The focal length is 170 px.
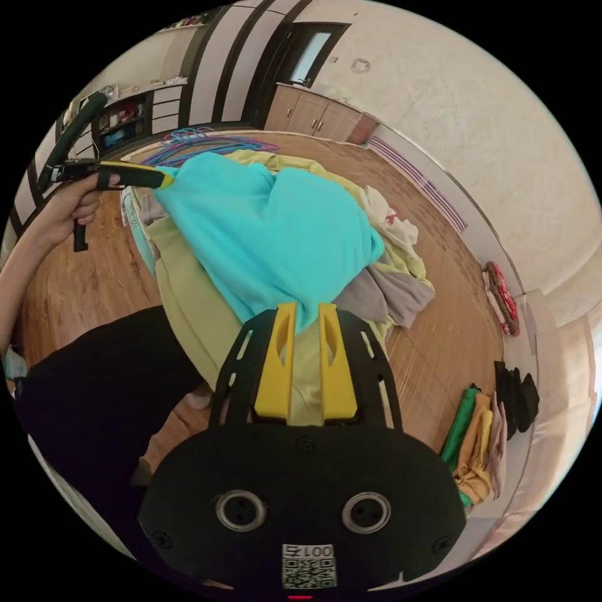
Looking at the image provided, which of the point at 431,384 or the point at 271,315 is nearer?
the point at 271,315

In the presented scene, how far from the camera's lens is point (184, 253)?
22.6cm

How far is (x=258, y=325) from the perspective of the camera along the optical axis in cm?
9.6

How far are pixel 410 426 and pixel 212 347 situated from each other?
0.42m

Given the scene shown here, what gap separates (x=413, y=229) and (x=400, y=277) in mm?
303

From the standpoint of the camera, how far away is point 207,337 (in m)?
0.20

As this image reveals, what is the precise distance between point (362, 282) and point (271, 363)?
0.915 ft

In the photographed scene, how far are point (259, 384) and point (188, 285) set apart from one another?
0.693ft

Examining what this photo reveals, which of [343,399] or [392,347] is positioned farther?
[392,347]

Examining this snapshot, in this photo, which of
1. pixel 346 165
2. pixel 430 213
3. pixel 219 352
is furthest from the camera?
pixel 430 213

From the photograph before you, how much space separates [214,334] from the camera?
20.6 centimetres

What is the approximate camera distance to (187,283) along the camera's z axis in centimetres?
21.3

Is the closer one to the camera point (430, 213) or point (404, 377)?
point (404, 377)

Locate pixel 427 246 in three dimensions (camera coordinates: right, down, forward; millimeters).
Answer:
(605, -287, 695)

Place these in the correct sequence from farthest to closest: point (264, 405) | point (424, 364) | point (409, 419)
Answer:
point (424, 364), point (409, 419), point (264, 405)

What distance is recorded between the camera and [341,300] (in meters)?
0.29

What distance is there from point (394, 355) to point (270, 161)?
60.7cm

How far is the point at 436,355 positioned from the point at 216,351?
1.812ft

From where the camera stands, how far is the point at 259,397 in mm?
63

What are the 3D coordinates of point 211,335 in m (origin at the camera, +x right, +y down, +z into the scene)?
(-0.117, 0.037, 0.204)

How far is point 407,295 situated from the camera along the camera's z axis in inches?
13.46

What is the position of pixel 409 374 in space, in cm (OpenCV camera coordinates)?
(24.5, 15.6, 34.2)

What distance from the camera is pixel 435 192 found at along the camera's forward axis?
4.046 ft
